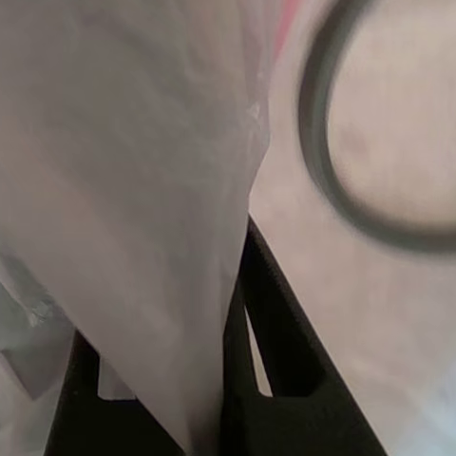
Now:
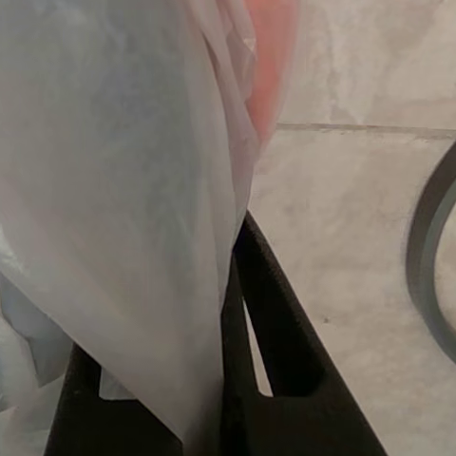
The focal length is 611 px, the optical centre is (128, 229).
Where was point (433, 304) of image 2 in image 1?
[342, 195]
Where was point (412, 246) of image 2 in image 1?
[305, 144]
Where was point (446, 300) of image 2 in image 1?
[355, 184]
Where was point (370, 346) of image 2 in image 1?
[297, 248]
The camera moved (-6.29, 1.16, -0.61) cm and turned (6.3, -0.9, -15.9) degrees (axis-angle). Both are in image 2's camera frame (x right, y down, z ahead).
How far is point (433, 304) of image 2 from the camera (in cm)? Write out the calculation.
Match in image 1: (342, 195)
Lens distortion: small
Without the rotation = (342, 195) rotated by (-6.3, 0.9, 15.9) degrees = (346, 323)
Shift in x = 346 − 433 = -87 px
Pixels from centre = 346 − 128 = 218 px
Depth = (focal length × move right − pixels from centre × move ahead) / shift = (611 × (-6.29) − 218 × (-0.61)) / (-87) = (-3843.19 − (-132.98)) / (-87) = -3710.21 / (-87) = 42.6 cm
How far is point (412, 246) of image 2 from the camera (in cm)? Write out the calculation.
Match in image 1: (305, 144)
Lens distortion: small
Without the rotation = (305, 144) rotated by (-6.3, 0.9, 15.9) degrees = (322, 264)
Shift in x = 322 − 412 = -90 px
Pixels from centre = 322 − 128 = 194 px
Depth = (focal length × move right − pixels from centre × move ahead) / shift = (611 × (-6.29) − 194 × (-0.61)) / (-90) = (-3843.19 − (-118.34)) / (-90) = -3724.85 / (-90) = 41.4 cm
